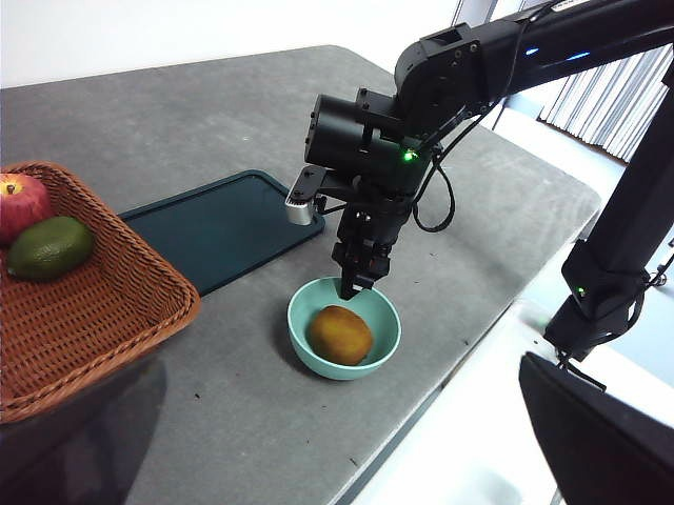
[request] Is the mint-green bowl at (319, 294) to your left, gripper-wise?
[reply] Yes.
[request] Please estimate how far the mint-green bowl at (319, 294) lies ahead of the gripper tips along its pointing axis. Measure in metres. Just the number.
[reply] 0.387
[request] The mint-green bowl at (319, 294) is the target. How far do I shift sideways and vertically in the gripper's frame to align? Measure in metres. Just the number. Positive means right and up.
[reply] -0.030, -0.163
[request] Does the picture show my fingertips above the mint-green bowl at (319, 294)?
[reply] No.
